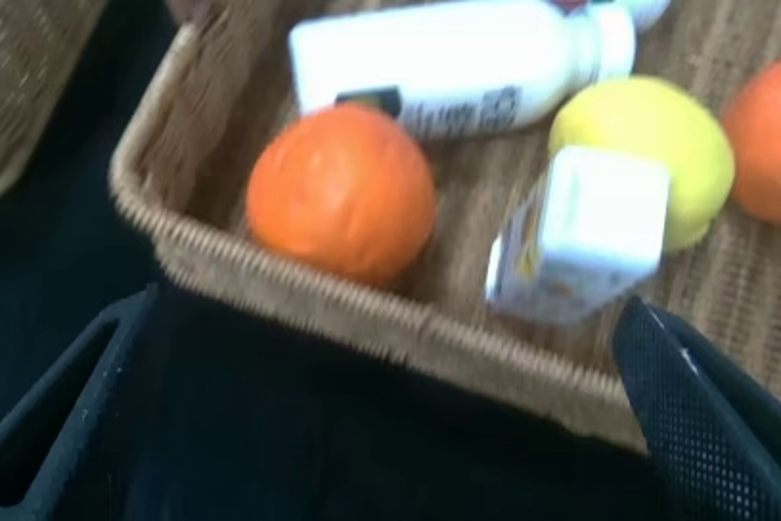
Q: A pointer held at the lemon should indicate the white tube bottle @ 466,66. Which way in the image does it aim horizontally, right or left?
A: Left.
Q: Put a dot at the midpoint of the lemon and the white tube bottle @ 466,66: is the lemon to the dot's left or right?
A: Right.
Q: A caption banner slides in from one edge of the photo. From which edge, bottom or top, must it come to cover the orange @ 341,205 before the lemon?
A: Bottom.
